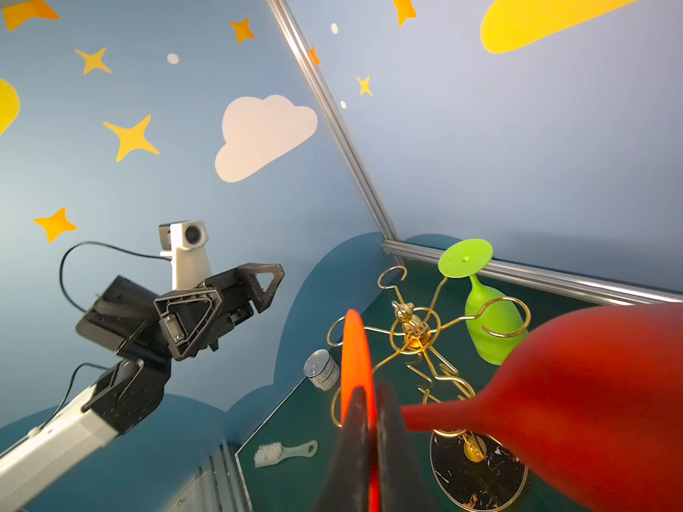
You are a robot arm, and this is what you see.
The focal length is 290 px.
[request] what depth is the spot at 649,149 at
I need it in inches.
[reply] 13.7 inches
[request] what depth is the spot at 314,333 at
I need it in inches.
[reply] 36.5 inches
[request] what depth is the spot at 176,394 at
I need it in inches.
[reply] 30.3 inches
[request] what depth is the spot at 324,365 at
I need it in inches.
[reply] 29.8 inches
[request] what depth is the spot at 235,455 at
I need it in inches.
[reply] 31.0 inches
